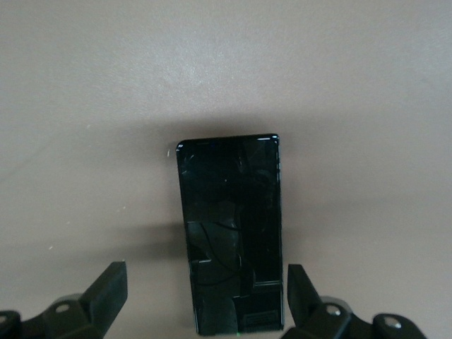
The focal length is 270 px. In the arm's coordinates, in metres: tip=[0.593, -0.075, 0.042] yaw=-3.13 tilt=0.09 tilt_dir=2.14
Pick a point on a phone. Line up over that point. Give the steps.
Phone: pixel (229, 176)
Going straight down, the gripper lands at: (210, 245)
Error right in the picture ≈ 0.015 m
Error up in the picture ≈ 0.051 m
Picture right, in the arm's axes = (cos(yaw), sin(yaw)) = (cos(-3.13), sin(-3.13)) = (-1.000, -0.012)
Picture up, in the arm's axes = (-sin(yaw), cos(yaw)) = (0.012, -1.000)
Move = error right · picture right + error up · picture up = 0.015 · (-1.000, -0.012) + 0.051 · (0.012, -1.000) = (-0.014, -0.051) m
Goal = tip + move = (0.593, -0.075) + (-0.014, -0.051) = (0.579, -0.126) m
Distance to move = √((-0.014)² + (-0.051)²) = 0.053 m
Lined up already (within 0.02 m)? 0.053 ≥ 0.02, so no
